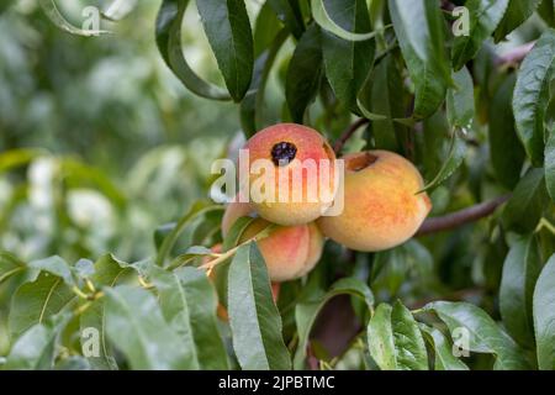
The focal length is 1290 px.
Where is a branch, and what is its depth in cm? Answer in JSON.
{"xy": [461, 216], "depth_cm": 91.0}
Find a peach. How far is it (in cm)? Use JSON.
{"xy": [378, 203], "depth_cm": 78.2}
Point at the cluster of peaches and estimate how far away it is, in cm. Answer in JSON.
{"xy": [308, 222], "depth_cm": 80.0}
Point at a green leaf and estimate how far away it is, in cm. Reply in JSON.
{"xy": [254, 314], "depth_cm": 68.3}
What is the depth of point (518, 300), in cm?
80.3
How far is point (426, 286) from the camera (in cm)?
107.2
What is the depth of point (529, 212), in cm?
82.0
